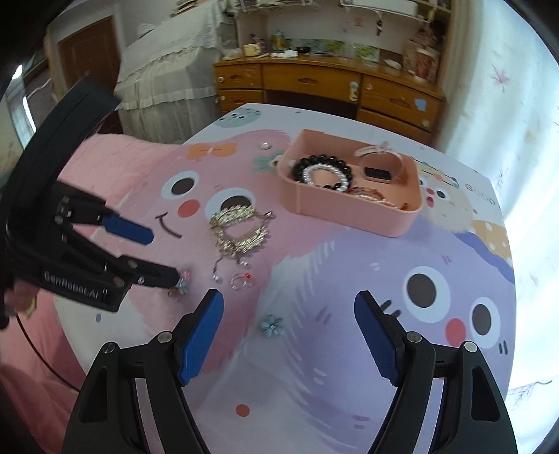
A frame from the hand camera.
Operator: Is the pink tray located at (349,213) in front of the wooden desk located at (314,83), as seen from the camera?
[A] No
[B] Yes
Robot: [B] Yes
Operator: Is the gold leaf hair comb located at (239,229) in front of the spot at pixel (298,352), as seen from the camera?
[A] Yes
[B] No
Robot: [B] No
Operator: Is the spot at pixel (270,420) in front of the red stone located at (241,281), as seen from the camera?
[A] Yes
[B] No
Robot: [A] Yes
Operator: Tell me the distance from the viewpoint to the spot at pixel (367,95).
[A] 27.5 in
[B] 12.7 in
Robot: [A] 27.5 in
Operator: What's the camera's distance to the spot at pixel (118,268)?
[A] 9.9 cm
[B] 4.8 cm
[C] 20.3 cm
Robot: [A] 9.9 cm
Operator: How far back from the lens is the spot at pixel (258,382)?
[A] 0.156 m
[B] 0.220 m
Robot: [A] 0.156 m
